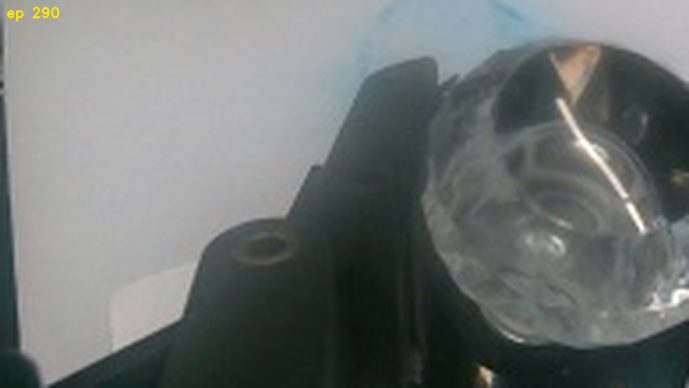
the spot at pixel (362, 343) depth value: 8.3 centimeters.
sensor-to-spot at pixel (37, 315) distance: 17.0 centimeters.
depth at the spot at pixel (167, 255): 17.2 centimeters.
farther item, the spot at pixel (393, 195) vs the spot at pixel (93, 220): The spot at pixel (93, 220).
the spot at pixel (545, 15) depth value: 19.4 centimeters.
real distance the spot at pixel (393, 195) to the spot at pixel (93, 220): 11.6 centimeters.
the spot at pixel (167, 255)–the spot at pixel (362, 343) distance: 9.7 centimeters.
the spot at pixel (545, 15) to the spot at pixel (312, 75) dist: 6.3 centimeters.
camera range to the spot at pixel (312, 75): 19.3 centimeters.
